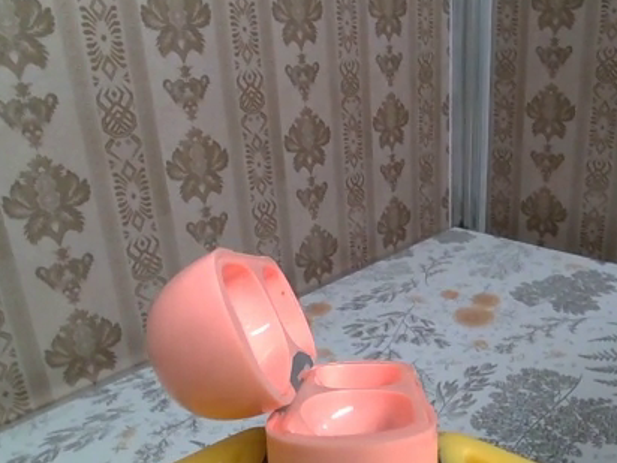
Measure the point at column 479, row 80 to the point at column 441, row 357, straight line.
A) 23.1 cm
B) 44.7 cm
B

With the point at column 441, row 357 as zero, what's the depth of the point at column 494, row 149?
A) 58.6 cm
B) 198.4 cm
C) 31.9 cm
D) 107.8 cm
C

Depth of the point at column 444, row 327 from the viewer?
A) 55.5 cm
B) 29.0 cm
A

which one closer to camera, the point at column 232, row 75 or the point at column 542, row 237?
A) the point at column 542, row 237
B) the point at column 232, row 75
B

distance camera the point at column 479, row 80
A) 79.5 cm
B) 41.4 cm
A

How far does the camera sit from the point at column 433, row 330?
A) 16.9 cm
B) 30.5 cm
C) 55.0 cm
C

